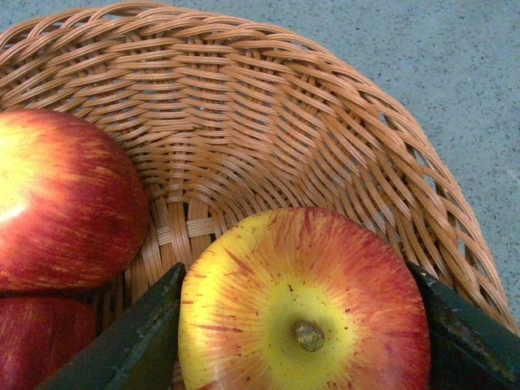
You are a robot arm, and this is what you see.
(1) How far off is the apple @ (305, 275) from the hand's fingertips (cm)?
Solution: 2.5
